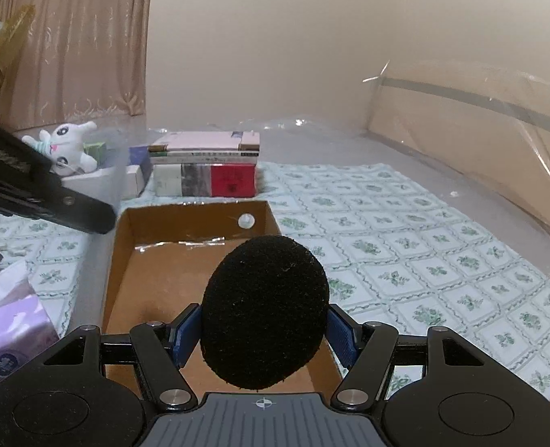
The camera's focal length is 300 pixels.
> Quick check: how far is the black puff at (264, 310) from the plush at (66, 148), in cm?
62.5 cm
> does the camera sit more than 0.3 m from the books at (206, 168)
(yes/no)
yes
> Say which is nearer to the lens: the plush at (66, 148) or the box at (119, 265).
the box
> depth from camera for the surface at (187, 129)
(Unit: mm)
1313 mm
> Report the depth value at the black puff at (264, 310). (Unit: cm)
12.4 cm
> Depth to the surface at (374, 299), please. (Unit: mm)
373 mm
